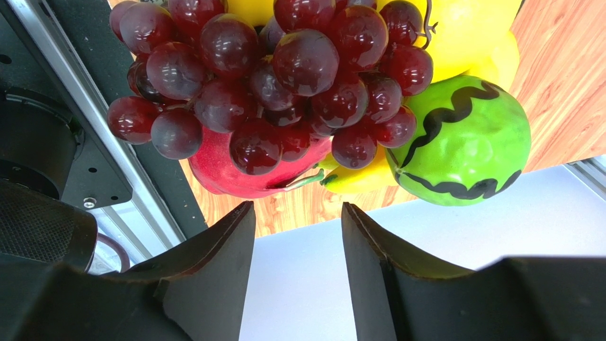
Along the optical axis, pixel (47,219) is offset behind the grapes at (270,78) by 39 mm.
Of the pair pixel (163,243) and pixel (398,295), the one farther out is pixel (163,243).
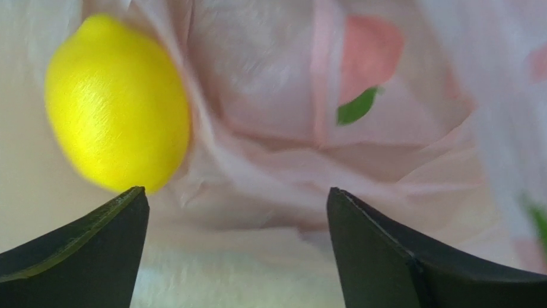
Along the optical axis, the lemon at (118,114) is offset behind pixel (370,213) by 39 mm.
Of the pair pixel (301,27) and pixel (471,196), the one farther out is pixel (471,196).
